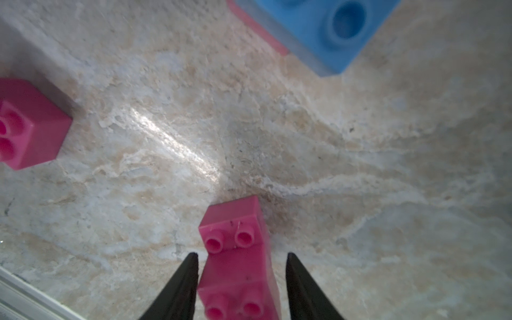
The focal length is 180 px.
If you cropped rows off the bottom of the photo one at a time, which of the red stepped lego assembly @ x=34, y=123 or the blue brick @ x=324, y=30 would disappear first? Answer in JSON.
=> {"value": "the red stepped lego assembly"}
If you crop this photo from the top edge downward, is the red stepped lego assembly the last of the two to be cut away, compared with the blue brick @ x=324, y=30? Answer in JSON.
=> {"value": "yes"}
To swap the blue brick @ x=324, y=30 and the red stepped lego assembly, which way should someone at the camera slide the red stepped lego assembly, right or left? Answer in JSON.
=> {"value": "right"}
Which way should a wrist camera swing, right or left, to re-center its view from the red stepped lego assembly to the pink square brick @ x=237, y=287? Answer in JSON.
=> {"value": "right"}
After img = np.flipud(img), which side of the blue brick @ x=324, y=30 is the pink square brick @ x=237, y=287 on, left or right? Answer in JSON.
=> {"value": "left"}
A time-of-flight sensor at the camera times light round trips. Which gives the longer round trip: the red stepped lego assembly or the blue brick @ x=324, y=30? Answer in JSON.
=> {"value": "the red stepped lego assembly"}
